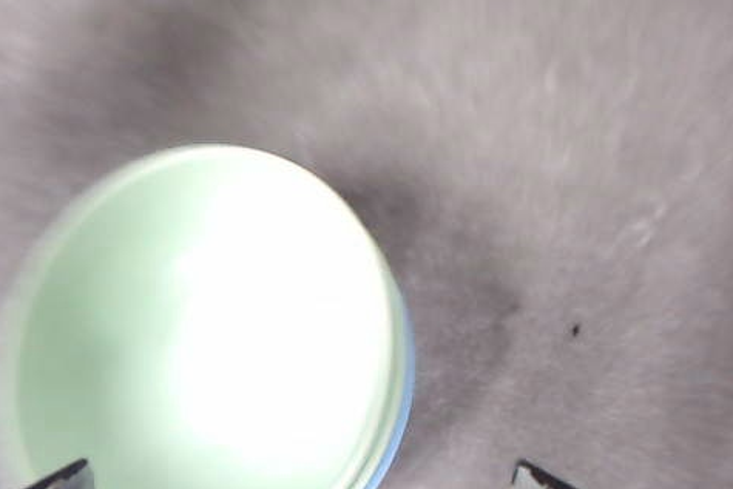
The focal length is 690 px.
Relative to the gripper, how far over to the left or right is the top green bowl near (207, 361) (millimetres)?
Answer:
left 41mm
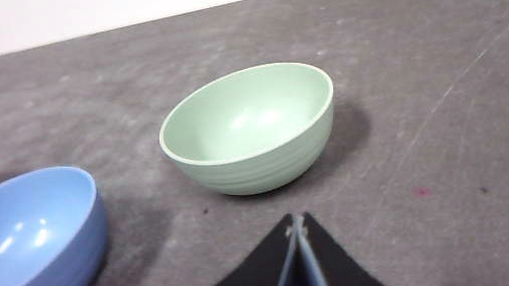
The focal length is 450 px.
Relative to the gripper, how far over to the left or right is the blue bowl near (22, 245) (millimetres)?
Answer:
left 214mm
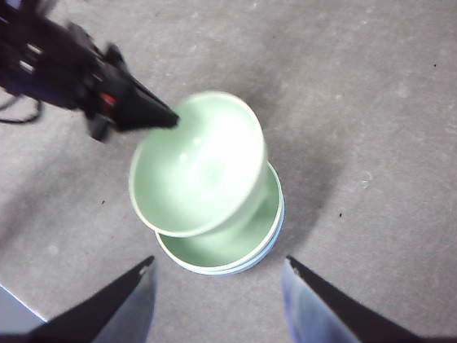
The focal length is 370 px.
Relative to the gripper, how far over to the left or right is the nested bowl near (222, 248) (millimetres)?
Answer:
right 3mm
